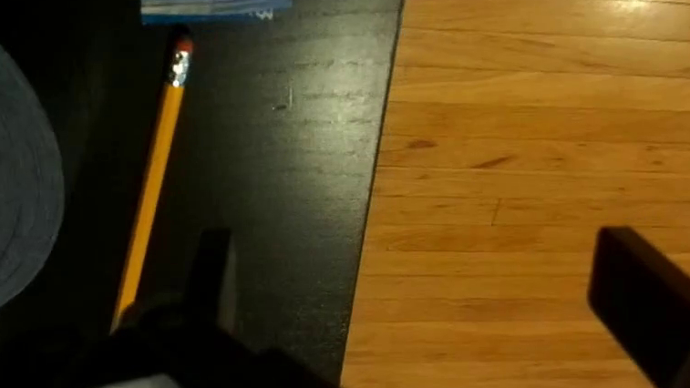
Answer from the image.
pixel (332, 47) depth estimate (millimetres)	248
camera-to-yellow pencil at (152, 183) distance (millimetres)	269
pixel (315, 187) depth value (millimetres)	285
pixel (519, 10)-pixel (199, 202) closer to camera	pixel (199, 202)
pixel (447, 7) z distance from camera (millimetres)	1031
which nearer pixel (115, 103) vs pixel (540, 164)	pixel (115, 103)
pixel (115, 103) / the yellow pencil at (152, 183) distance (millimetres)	38
